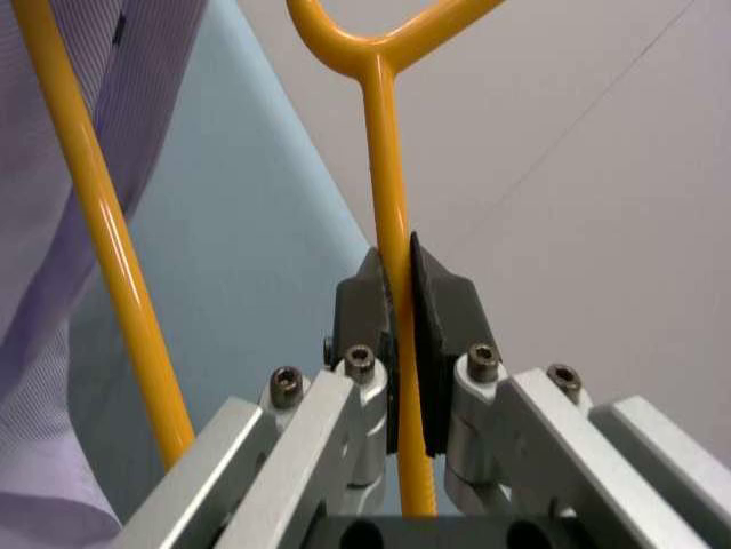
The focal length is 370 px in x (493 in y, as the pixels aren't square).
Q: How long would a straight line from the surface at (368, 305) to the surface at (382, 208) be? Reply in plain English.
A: Straight-line distance, the surface at (368, 305) to the surface at (382, 208): 3.2 centimetres.
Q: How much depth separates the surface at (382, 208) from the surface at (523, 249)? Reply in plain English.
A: The surface at (523, 249) is more remote from the camera than the surface at (382, 208) by 48.2 centimetres.
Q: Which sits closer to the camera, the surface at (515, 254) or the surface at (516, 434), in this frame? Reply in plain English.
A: Between the surface at (515, 254) and the surface at (516, 434), the one closer to the camera is the surface at (516, 434).
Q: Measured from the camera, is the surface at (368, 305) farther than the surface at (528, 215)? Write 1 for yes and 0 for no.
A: 0
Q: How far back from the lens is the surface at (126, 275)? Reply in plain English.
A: The camera's distance to the surface at (126, 275) comes out to 11.8 centimetres.
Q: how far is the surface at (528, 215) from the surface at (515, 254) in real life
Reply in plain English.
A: The 3D distance between the surface at (515, 254) and the surface at (528, 215) comes to 5.3 centimetres.
